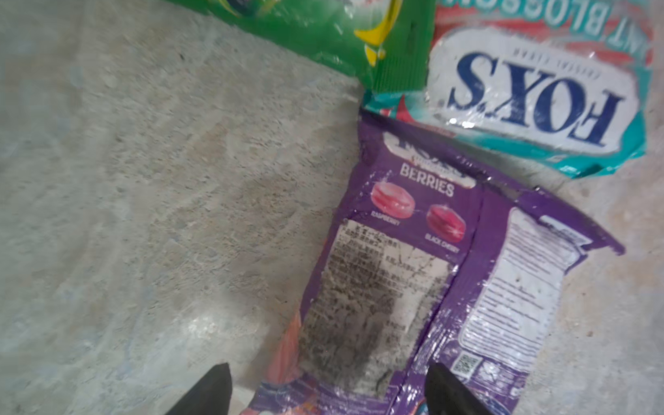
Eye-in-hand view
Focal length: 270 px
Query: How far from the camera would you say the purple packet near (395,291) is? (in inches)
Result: 4.1
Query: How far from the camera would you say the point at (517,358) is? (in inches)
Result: 4.7
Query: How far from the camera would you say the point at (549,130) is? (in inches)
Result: 4.5
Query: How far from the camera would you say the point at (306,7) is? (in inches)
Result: 3.9
